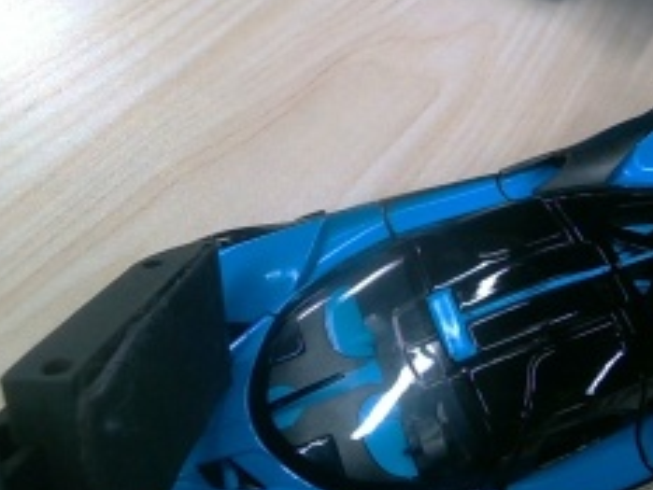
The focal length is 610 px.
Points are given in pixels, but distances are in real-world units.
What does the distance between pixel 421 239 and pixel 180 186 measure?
0.226ft

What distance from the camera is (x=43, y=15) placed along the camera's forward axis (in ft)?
0.600

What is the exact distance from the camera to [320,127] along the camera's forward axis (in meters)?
0.158

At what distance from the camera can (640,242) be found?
9.8cm

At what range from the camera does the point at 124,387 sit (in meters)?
0.070

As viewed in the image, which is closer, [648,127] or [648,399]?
[648,399]

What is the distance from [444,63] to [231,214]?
7.3cm

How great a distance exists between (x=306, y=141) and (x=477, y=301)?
77mm

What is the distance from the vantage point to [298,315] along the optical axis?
108 mm

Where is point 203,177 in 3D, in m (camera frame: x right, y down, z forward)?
(-0.029, -0.016, 0.152)

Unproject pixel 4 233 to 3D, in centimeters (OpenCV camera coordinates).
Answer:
(-7.1, -0.3, 14.8)

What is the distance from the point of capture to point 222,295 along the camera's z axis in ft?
0.315

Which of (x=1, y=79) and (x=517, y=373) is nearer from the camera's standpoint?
(x=517, y=373)

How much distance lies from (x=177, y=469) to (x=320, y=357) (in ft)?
0.099

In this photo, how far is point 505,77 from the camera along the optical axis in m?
0.164

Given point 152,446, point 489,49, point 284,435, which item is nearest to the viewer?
point 152,446

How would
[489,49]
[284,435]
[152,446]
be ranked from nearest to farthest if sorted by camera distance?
[152,446] < [284,435] < [489,49]

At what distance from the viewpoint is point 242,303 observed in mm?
107

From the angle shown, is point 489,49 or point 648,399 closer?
point 648,399

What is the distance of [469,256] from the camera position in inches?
3.96

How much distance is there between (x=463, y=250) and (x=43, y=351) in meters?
0.063

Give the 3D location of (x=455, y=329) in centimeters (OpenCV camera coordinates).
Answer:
(2.0, 1.3, 9.3)

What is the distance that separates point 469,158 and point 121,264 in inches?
3.36
